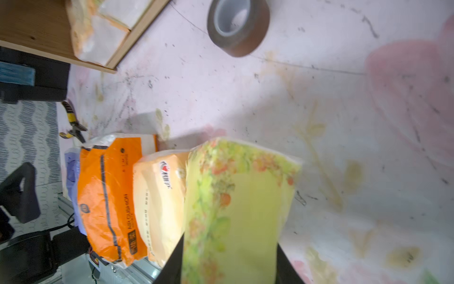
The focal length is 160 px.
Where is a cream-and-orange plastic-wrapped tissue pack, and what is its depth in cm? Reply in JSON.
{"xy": [159, 170], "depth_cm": 17.2}
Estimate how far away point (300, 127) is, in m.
0.142
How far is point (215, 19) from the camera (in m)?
0.154
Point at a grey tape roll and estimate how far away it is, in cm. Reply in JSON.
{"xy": [238, 39], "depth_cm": 14.3}
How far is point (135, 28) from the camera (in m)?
0.240
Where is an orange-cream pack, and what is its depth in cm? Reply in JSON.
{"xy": [109, 155], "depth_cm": 19.7}
